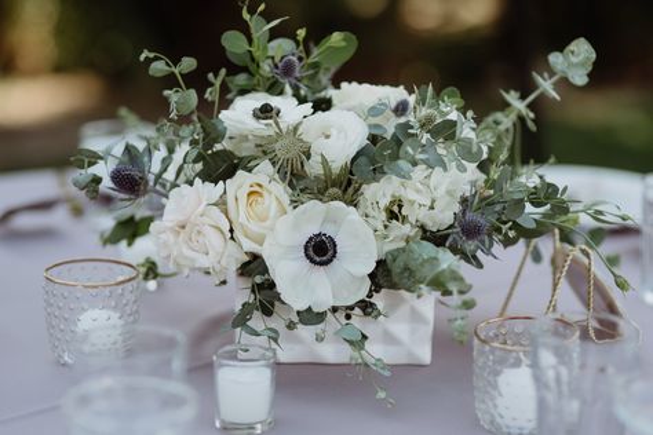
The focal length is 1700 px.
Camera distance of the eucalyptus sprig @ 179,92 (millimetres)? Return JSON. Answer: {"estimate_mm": 1324}
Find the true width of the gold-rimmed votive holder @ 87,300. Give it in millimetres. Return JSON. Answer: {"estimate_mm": 70}
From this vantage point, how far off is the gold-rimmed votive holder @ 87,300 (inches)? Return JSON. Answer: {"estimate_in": 53.4}
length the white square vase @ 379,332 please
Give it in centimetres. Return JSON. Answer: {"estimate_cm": 15.7}
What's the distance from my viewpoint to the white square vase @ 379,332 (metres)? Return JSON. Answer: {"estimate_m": 1.349}
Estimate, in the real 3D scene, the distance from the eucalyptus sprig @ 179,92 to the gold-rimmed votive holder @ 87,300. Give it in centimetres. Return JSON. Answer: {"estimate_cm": 18.3}
